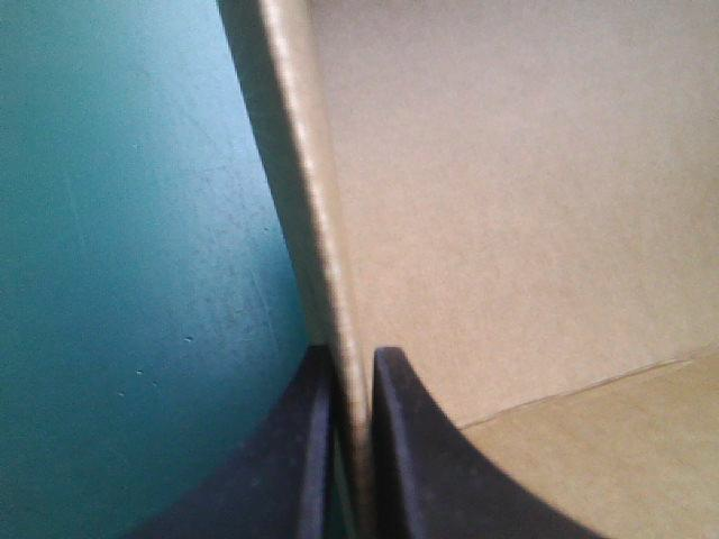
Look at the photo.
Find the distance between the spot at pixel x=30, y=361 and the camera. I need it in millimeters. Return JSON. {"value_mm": 293}
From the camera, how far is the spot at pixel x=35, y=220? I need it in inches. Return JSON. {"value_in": 12.1}
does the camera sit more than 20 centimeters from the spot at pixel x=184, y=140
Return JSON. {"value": true}
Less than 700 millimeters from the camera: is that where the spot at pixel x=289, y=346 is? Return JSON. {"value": true}
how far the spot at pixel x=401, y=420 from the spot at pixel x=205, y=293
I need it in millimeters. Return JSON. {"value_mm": 245}
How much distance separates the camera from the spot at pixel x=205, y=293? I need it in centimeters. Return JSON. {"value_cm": 31.3}
